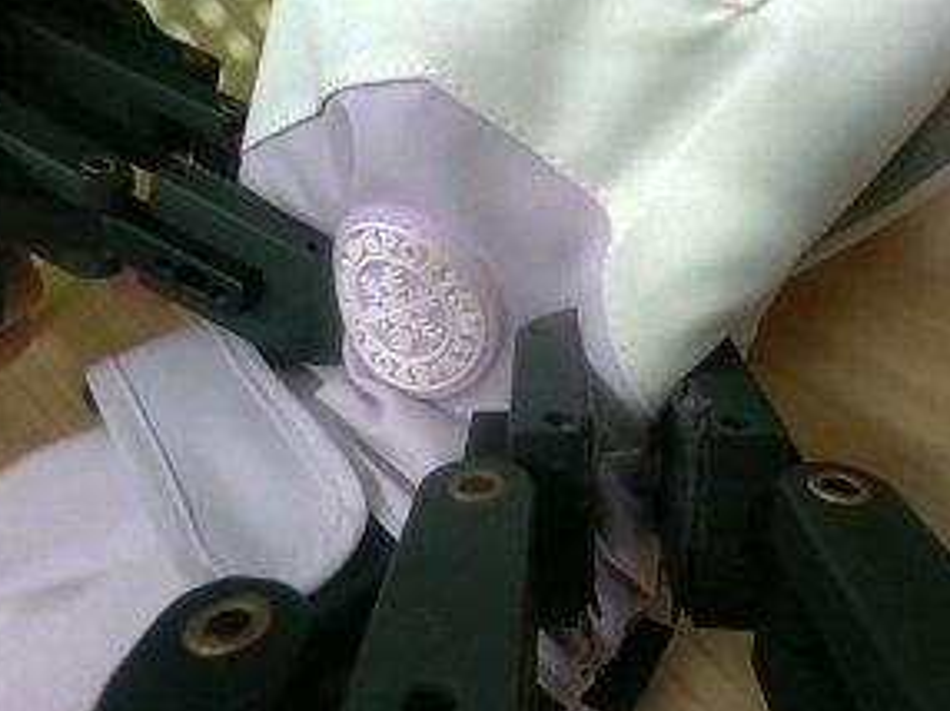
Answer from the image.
Question: Width of the round embossed badge please. (Unit: inches) No need to be exact.
Answer: 1 in

